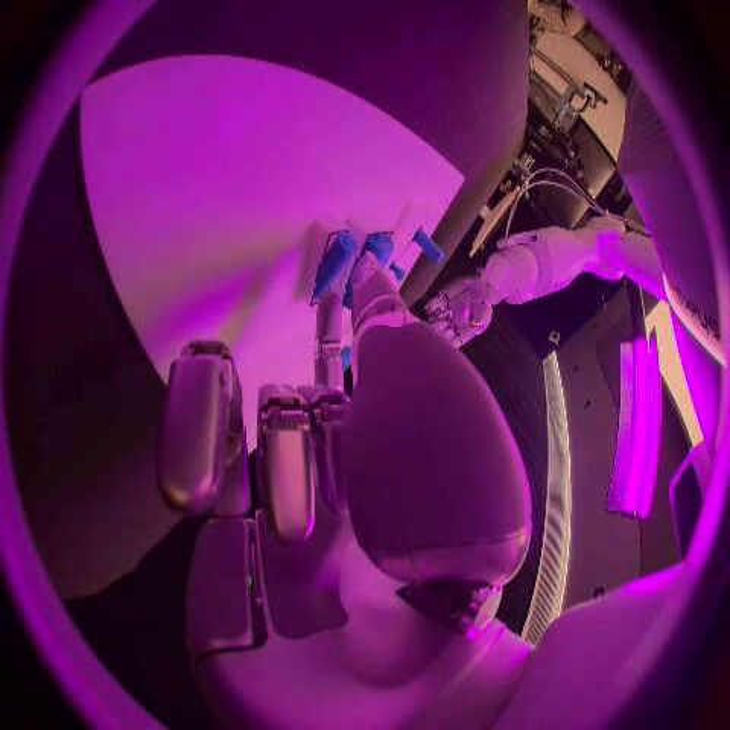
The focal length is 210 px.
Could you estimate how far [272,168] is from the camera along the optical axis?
72 mm

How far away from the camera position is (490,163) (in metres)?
0.304

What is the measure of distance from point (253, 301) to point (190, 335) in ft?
0.142

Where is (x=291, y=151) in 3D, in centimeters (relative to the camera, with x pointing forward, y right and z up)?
(7.3, -3.2, 7.8)

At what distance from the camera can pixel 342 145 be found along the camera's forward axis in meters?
0.089

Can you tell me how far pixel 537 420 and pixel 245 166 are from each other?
2238 mm

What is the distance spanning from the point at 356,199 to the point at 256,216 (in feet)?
0.249

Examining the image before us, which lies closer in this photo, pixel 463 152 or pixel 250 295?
pixel 250 295

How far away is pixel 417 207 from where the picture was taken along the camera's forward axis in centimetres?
21.0

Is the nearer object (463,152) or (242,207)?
(242,207)

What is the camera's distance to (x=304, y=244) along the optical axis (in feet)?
0.409

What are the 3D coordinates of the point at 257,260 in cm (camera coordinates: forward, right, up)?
(10.3, -5.8, 4.6)

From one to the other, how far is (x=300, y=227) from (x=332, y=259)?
0.033 metres

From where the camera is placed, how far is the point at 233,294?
4.08 inches

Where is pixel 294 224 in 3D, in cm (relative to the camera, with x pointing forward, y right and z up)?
(10.6, -3.8, 6.4)

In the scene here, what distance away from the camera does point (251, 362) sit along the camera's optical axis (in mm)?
163

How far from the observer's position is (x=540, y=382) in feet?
5.687

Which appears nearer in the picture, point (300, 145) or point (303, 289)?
point (300, 145)

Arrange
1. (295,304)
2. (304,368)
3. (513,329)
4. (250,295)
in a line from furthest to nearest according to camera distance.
(513,329) → (304,368) → (295,304) → (250,295)

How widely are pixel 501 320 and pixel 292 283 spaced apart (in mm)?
2206

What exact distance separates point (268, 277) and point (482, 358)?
159.8 centimetres

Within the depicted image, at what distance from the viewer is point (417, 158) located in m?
0.144

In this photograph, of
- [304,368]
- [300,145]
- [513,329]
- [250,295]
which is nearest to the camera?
[300,145]
